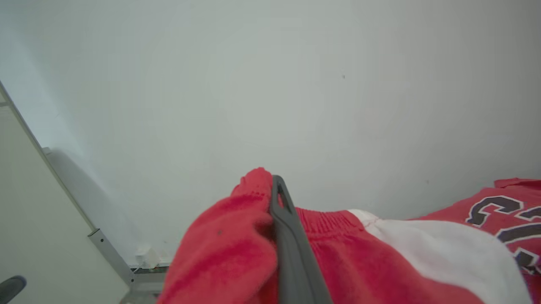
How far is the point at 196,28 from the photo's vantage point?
52.8cm

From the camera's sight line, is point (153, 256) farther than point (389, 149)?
Yes

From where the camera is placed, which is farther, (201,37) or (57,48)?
(57,48)

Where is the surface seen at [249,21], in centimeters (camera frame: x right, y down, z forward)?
(-5.0, -35.5, 49.5)

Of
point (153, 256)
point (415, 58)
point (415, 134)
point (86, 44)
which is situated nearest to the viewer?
point (415, 58)

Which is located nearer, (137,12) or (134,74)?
(137,12)

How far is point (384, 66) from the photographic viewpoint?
0.468 m

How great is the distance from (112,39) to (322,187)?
0.765 metres

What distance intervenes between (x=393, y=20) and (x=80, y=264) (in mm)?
1201

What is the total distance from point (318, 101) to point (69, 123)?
0.927 m

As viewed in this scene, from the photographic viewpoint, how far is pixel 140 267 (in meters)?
0.982

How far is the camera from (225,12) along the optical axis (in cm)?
49.8

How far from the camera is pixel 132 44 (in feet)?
1.917

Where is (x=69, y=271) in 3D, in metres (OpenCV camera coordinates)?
(-0.699, 0.364, 0.686)

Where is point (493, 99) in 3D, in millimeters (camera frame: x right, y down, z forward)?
(504, -155, 441)

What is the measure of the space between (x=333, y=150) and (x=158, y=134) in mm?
569

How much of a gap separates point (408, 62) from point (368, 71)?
0.085 metres

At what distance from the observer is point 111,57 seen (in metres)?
0.615

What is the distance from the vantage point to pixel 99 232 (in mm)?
784

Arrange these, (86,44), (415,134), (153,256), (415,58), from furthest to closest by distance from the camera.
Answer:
(153,256)
(86,44)
(415,134)
(415,58)

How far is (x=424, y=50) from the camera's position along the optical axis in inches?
17.23

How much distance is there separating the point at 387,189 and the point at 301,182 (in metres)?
0.246

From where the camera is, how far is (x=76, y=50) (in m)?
0.631
